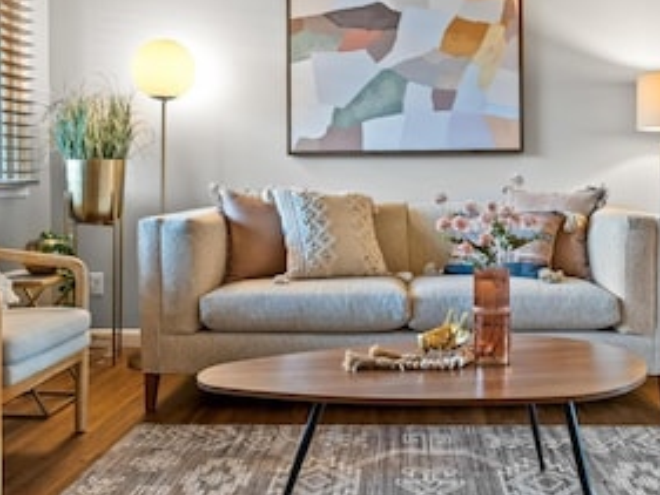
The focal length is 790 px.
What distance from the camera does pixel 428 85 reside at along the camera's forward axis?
158 inches

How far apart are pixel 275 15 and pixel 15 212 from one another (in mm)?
1635

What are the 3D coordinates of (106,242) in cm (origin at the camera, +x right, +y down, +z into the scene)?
(-118, -3, 433)

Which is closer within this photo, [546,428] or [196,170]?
[546,428]

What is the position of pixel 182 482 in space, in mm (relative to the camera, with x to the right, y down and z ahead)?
(-438, 702, 2449)

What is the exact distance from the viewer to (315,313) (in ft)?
10.3

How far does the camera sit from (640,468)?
8.01ft

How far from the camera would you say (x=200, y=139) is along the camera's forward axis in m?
4.22

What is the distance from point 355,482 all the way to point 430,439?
0.45 meters

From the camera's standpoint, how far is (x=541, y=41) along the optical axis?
157 inches

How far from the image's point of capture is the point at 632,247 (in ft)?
9.92

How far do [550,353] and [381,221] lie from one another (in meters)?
1.61

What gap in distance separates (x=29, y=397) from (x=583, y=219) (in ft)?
8.21

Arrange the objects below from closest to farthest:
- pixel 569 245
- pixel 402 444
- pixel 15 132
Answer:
1. pixel 402 444
2. pixel 569 245
3. pixel 15 132

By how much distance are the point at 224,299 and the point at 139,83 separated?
1.39 metres

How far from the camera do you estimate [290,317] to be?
3.14 metres

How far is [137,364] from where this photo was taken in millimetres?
3972

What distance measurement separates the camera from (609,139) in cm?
401

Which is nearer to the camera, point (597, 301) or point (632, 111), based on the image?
point (597, 301)

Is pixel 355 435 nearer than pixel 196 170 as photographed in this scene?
Yes

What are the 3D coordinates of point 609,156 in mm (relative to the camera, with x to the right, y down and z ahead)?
(1460, -478, 4012)

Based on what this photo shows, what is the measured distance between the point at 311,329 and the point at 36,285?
3.63 feet

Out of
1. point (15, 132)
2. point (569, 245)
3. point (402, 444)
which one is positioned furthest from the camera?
point (15, 132)
